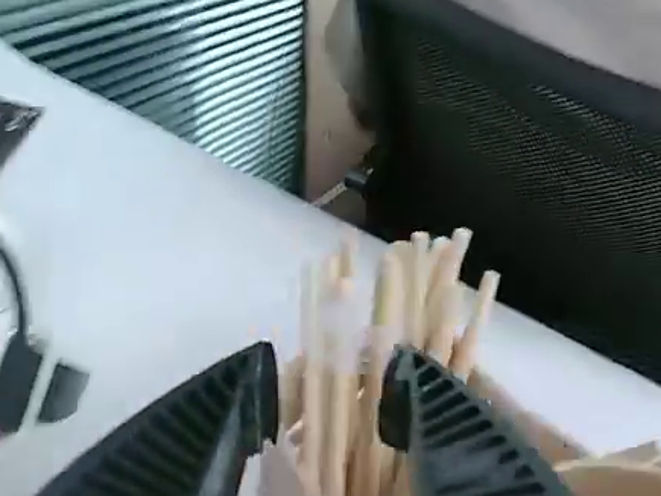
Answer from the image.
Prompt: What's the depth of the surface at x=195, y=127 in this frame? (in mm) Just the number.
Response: 1197

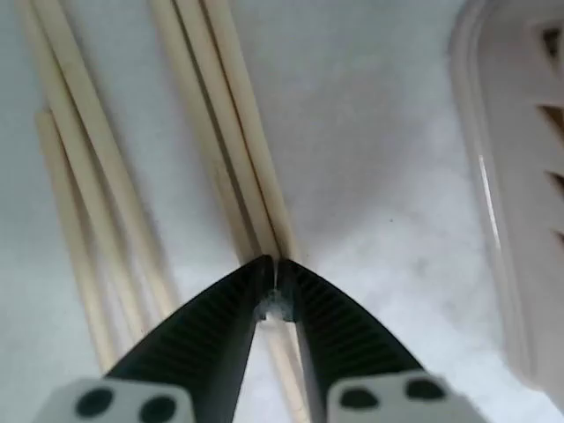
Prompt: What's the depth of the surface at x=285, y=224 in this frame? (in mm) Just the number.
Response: 154

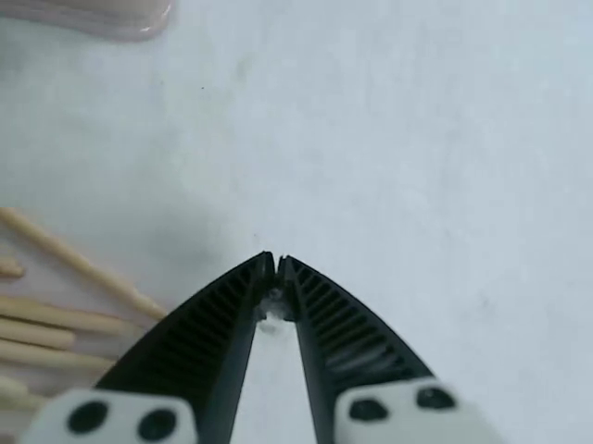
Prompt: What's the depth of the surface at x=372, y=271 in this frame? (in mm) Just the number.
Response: 201

